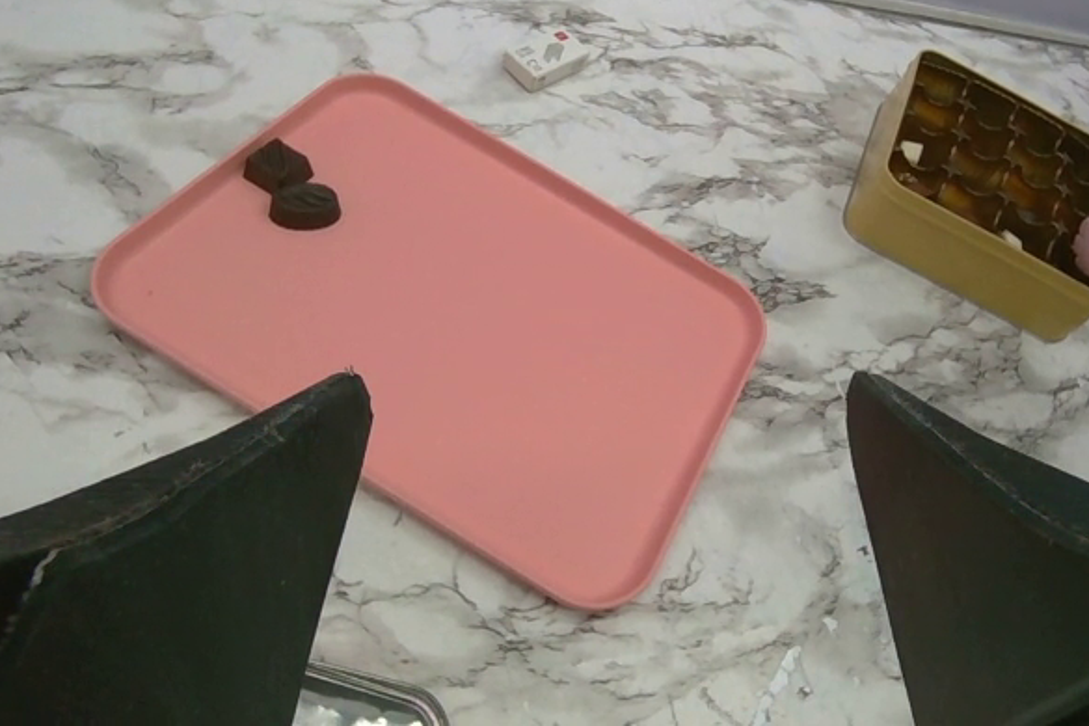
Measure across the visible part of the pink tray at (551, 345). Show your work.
Actual size ~ 30.9 cm
Opposite edges: (203, 174), (700, 472)
Size in the image = sqrt((700 - 203)**2 + (472 - 174)**2) = 579 px
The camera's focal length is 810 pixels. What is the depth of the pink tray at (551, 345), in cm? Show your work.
Depth = focal length * actual size / size in the image = 810 * 30.9 / 579 = 43.2 cm
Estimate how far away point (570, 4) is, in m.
0.62
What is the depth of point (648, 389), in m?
0.45
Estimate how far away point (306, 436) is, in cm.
12.0
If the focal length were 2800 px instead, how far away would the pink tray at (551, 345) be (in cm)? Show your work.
Depth = focal length * actual size / size in the image = 2800 * 30.9 / 579 = 149.4 cm
